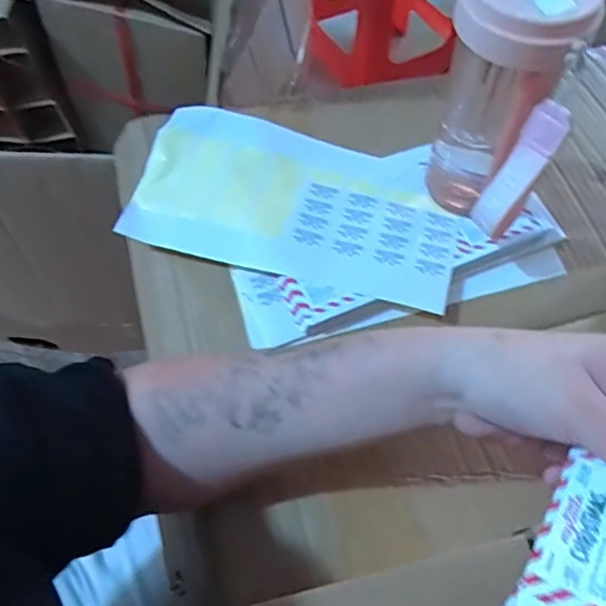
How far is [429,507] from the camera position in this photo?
0.367 m

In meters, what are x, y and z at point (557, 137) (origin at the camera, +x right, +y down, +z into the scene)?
(0.161, -0.104, 0.349)

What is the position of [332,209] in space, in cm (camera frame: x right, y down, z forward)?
(2.5, -7.6, 46.2)

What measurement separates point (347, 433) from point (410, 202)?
23.2 cm

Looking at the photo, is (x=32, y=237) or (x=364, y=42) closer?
(x=32, y=237)

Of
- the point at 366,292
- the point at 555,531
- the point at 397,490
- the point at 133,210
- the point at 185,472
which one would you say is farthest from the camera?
the point at 133,210

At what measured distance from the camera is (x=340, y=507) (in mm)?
365

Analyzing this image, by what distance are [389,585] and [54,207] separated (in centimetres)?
59.1

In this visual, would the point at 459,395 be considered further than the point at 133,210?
No

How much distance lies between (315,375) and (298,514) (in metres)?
0.112

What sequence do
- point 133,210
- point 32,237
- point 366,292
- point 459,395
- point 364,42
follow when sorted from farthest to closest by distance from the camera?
1. point 364,42
2. point 32,237
3. point 133,210
4. point 366,292
5. point 459,395

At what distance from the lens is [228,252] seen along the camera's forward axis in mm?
451

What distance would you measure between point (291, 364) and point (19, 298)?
682 millimetres

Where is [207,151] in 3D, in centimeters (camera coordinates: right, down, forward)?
(-7.9, -12.7, 48.1)

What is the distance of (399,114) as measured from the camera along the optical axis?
53.3 centimetres

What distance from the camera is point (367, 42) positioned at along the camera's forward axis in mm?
1582

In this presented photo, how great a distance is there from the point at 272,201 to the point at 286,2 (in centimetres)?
54.2

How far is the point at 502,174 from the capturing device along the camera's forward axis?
0.386 m

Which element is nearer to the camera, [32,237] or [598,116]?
[598,116]

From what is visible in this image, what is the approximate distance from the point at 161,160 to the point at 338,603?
1.210 feet

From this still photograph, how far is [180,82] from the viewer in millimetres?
612

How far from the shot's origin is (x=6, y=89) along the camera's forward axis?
26.03 inches

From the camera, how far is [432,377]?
10.95 inches
